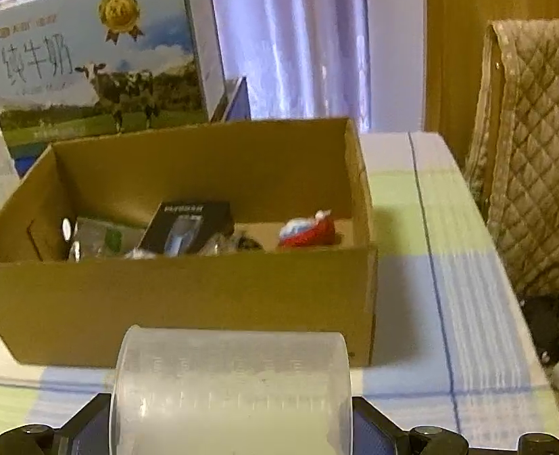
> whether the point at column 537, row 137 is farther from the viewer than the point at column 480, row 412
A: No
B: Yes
B
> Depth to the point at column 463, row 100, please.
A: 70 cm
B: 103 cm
A
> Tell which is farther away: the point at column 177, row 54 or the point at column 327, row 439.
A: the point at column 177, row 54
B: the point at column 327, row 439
A
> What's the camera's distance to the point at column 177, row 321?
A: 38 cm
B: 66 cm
A
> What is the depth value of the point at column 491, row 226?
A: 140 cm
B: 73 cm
B
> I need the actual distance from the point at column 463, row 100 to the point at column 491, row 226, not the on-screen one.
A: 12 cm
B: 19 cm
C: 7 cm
B
